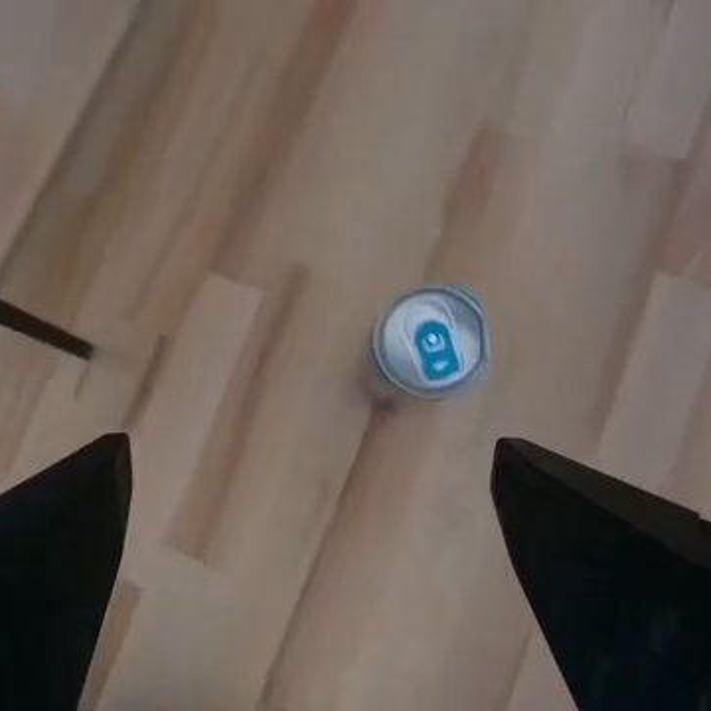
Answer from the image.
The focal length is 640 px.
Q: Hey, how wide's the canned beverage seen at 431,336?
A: approx. 51 mm
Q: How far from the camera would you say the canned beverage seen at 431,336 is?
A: approx. 278 mm
